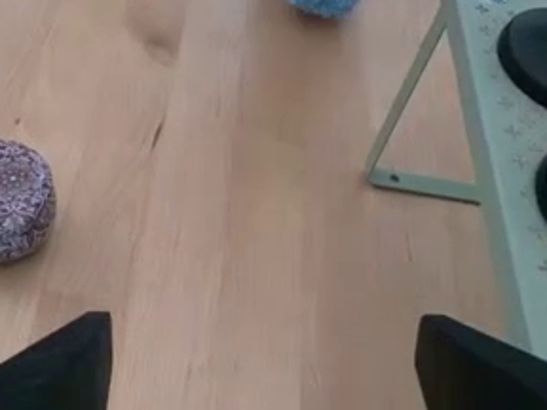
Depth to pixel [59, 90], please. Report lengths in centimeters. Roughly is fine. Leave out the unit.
40

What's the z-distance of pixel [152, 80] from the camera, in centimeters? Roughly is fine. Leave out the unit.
42

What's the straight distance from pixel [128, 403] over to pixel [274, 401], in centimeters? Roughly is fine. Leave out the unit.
7

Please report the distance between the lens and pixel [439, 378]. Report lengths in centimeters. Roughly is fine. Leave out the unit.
10

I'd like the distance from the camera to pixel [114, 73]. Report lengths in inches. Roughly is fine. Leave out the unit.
16

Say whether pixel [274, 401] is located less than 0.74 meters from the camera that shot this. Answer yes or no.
yes

